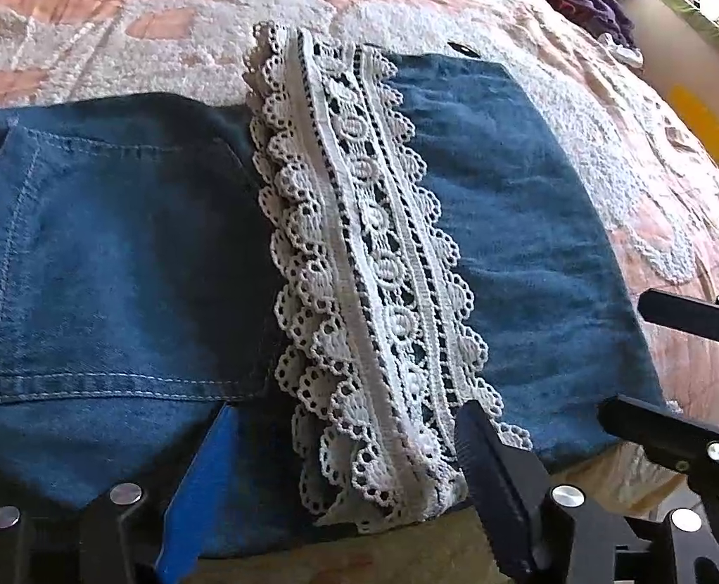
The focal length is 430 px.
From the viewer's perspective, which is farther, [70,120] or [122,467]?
[70,120]

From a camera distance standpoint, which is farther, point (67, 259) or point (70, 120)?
point (70, 120)

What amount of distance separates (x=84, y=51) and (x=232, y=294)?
0.214m

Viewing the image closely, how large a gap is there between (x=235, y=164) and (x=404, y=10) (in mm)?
298

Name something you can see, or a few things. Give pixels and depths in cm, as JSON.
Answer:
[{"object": "back pocket", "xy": [106, 272], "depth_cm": 11.6}, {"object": "bedspread", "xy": [120, 12], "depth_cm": 23.3}]

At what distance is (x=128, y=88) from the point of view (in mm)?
189

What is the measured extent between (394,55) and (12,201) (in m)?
0.185

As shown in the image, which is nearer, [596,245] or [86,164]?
[86,164]

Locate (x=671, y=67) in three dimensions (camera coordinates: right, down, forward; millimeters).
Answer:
(1215, -879, 1190)

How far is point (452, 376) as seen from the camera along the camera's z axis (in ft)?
0.469

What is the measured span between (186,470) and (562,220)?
0.643 feet

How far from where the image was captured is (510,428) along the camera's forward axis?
5.54 inches

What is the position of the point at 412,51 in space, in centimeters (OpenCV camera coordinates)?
(4.0, -17.8, 28.5)

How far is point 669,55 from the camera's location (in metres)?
1.186

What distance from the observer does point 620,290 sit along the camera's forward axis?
7.75 inches

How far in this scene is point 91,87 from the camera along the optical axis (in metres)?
0.184

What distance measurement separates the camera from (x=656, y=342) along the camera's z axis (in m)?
0.203

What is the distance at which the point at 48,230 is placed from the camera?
0.359 ft
